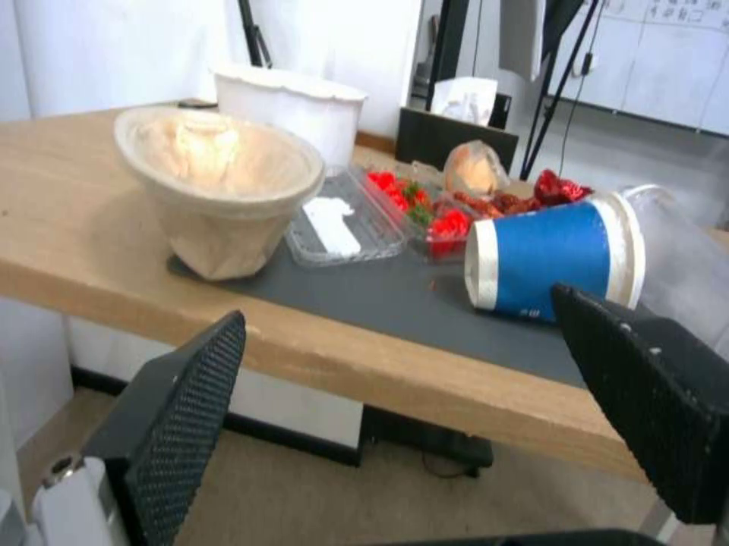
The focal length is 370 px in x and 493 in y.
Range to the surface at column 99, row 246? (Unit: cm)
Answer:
27.0
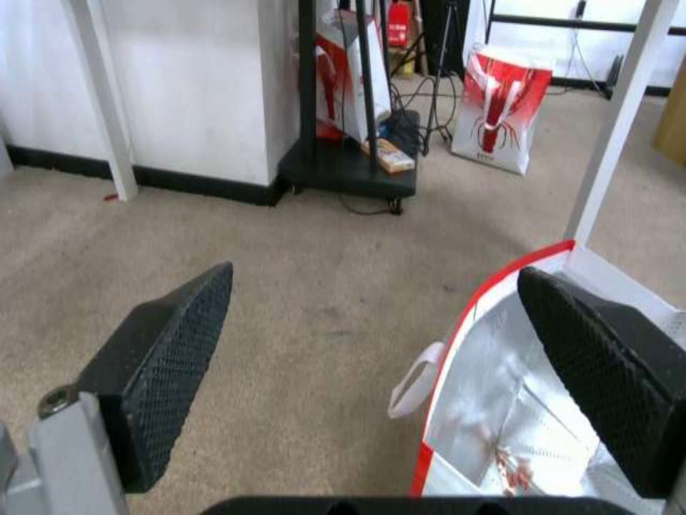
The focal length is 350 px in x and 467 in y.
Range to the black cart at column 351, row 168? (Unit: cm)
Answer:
105.0
